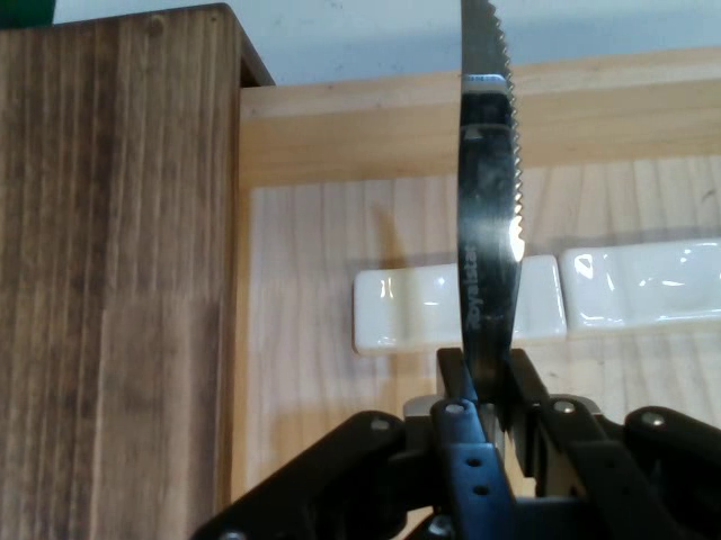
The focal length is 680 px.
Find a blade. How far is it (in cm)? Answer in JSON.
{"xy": [489, 173], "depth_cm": 16.1}
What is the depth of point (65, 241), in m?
0.30
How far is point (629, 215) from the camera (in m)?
0.37
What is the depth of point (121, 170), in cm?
29.8
